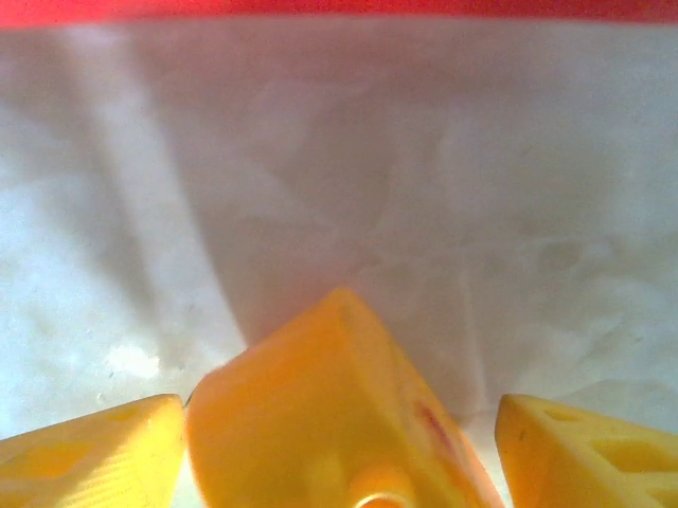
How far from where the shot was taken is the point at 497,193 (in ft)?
0.283

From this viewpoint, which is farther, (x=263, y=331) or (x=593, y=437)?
(x=263, y=331)

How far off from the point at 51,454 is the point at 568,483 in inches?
3.39

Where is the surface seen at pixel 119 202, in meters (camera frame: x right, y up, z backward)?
(-0.048, 0.012, -0.090)

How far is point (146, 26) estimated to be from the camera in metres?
0.083

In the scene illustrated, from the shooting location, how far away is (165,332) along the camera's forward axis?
96 mm

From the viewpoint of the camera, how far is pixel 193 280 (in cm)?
9.3

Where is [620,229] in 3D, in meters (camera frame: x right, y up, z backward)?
(0.059, 0.006, -0.086)

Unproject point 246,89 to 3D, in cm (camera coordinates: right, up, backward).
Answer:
(-1.9, 3.4, -8.4)

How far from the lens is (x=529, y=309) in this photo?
0.091 meters

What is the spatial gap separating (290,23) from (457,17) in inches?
1.27

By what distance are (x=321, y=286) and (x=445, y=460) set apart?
4.2 centimetres

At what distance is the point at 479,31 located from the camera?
80mm

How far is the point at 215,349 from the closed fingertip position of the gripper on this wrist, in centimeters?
3.3

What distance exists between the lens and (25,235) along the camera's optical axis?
9.3cm

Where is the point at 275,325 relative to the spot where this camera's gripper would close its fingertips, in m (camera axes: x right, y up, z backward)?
(-0.015, 0.020, -0.001)

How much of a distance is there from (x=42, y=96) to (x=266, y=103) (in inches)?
1.87

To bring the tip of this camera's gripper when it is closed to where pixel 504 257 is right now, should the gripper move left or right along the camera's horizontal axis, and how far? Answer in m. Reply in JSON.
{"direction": "right", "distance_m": 0.035}

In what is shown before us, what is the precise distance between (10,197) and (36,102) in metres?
0.022

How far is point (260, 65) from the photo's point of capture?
0.273ft

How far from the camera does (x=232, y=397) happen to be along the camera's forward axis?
7.1 cm

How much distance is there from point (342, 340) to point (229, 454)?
0.026 metres

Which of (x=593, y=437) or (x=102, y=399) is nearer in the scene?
(x=593, y=437)
